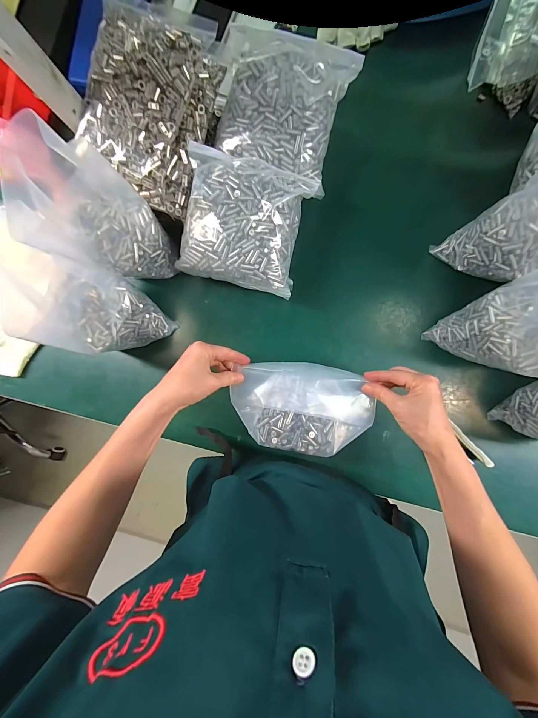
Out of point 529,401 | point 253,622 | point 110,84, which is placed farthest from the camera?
point 529,401

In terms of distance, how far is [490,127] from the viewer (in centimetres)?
48.1

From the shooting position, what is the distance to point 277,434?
0.40 m

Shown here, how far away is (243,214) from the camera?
40.2 cm

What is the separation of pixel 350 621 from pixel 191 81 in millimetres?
573

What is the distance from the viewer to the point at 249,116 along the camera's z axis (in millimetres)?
407

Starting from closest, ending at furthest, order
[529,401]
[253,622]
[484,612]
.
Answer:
1. [253,622]
2. [484,612]
3. [529,401]

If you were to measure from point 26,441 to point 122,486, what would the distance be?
131.6 centimetres

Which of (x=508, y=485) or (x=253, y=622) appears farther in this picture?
(x=508, y=485)

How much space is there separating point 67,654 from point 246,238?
417mm

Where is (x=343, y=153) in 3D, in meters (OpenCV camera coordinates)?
(0.128, -0.353, 0.509)

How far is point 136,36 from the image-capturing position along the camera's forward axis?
373 millimetres

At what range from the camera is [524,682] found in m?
0.24

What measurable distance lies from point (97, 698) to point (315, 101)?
0.58 meters

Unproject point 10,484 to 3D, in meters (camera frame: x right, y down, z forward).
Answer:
(-1.180, 0.572, 1.351)

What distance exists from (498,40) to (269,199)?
1.265 feet

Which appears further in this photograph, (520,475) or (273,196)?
(520,475)

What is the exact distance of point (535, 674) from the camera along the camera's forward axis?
235 mm

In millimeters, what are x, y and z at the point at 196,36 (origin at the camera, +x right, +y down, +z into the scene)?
(-94, -421, 387)

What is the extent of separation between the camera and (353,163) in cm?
51.1

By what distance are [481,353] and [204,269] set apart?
1.346 feet

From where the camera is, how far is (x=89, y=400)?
518mm

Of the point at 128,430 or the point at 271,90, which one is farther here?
the point at 271,90
